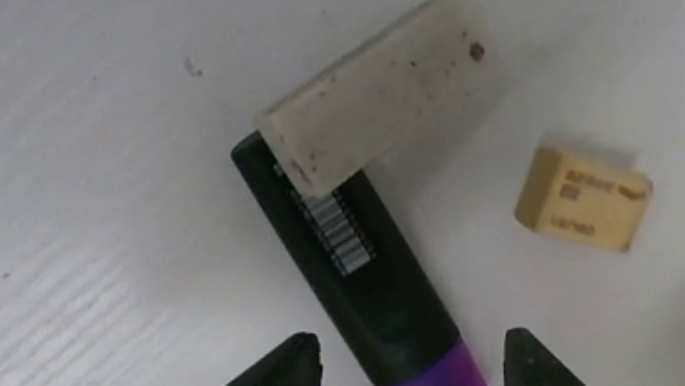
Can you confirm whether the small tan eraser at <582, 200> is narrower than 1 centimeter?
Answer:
no
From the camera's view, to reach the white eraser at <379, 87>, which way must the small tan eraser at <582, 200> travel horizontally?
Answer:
left
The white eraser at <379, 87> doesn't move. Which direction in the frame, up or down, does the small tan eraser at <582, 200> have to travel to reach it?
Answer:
up
